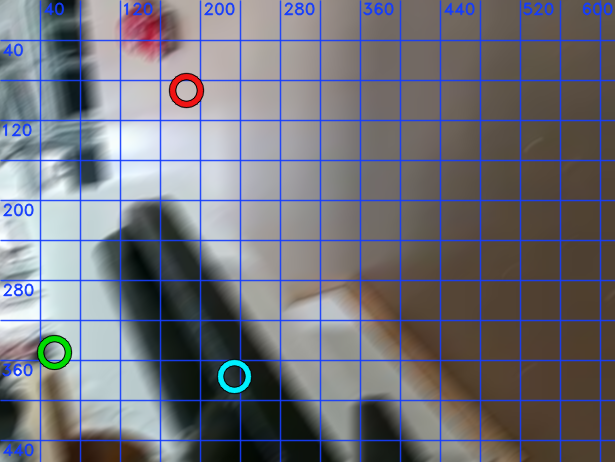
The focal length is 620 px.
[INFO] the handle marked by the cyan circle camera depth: 157 millimeters
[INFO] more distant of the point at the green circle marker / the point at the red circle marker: The point at the red circle marker
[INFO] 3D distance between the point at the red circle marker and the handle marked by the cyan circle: 565 millimeters
